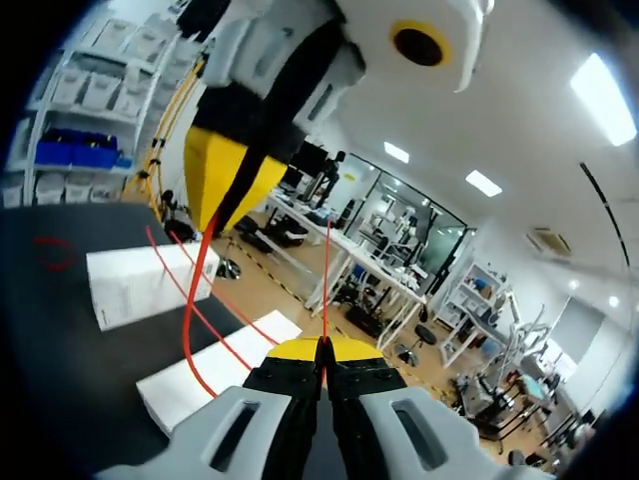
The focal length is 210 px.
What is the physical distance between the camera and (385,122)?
10.387 feet

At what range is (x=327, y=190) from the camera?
131.20 inches

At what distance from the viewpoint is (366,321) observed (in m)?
2.26

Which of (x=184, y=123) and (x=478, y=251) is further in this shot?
(x=478, y=251)

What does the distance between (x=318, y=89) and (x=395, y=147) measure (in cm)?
455.6

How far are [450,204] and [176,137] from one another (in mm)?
5732

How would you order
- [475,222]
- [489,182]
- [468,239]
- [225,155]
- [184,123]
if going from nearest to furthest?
1. [225,155]
2. [184,123]
3. [489,182]
4. [475,222]
5. [468,239]

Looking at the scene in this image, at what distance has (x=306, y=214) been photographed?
1.98m

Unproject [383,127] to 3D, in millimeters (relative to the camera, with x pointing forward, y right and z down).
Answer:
(3384, 1096, -2178)

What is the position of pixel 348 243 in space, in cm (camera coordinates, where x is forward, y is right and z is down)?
(198.8, 22.7, -1.1)

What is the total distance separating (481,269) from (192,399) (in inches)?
182.29

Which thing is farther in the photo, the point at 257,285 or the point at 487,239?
the point at 487,239

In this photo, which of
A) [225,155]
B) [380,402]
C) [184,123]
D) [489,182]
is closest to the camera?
[380,402]

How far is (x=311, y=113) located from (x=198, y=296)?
0.44m

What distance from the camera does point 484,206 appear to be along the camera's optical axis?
3.37 meters

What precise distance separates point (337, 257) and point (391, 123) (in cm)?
268.8

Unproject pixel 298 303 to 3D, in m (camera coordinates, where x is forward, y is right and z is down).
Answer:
(2.039, -0.269, 0.586)

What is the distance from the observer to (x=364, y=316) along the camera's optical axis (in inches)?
92.12

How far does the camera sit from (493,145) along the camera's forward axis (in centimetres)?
169.9

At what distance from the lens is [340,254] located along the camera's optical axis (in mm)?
1851

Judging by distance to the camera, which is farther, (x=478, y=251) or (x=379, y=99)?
(x=478, y=251)

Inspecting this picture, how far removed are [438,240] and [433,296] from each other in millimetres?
1619

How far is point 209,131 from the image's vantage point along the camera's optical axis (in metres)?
0.06
